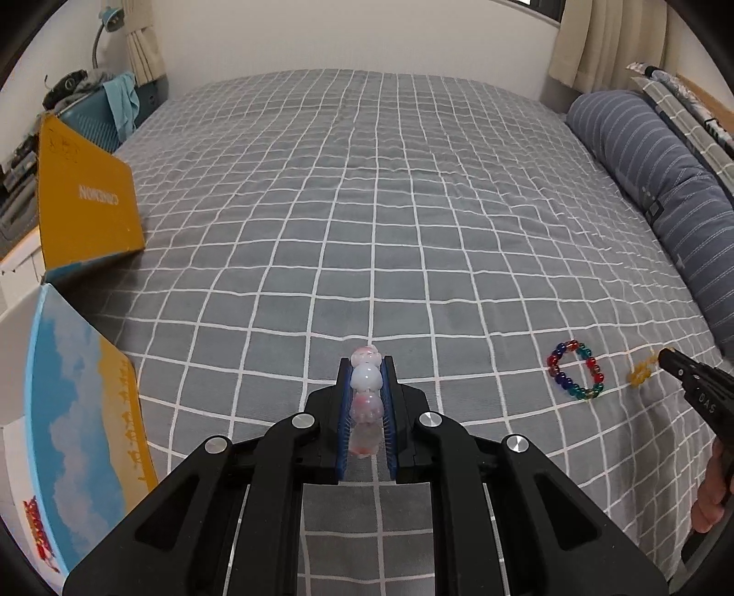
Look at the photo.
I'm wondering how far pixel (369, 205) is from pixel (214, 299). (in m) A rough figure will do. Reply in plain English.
As the crow flies, pixel (214, 299) to pixel (369, 205) is 0.21 m.
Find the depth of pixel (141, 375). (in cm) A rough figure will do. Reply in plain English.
The camera sees pixel (141, 375) at a depth of 18 cm.
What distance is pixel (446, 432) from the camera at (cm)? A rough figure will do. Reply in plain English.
In this image, the depth of pixel (446, 432) is roughly 7 cm.
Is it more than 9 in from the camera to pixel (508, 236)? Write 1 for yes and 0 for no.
1
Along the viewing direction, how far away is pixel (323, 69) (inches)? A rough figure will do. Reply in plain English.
From where the picture was taken, pixel (323, 69) is about 27 in away.
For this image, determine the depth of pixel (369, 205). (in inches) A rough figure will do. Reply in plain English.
Pixel (369, 205) has a depth from the camera of 13 in.
